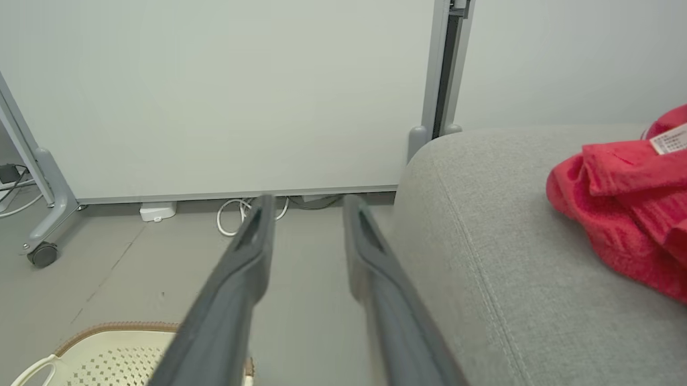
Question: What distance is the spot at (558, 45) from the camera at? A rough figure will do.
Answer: About 68cm

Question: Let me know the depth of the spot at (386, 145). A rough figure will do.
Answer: About 80cm

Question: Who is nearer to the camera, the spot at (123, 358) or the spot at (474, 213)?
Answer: The spot at (474, 213)

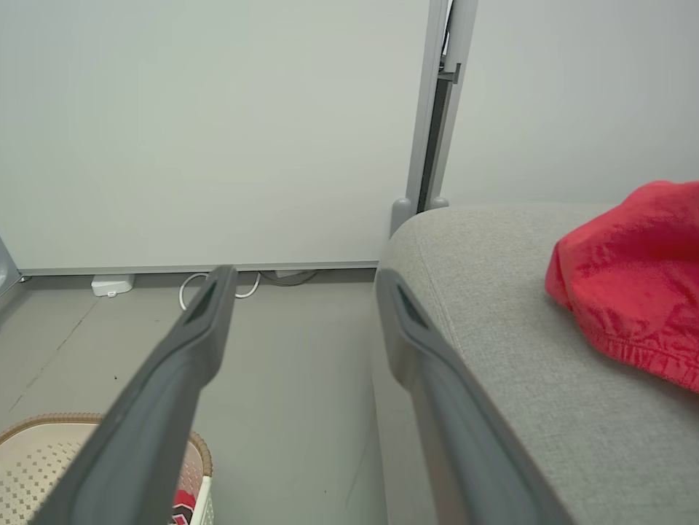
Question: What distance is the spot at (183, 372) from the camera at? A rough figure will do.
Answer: About 7cm

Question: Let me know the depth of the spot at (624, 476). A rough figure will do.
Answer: About 20cm

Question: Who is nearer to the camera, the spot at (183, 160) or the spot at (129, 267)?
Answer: The spot at (183, 160)

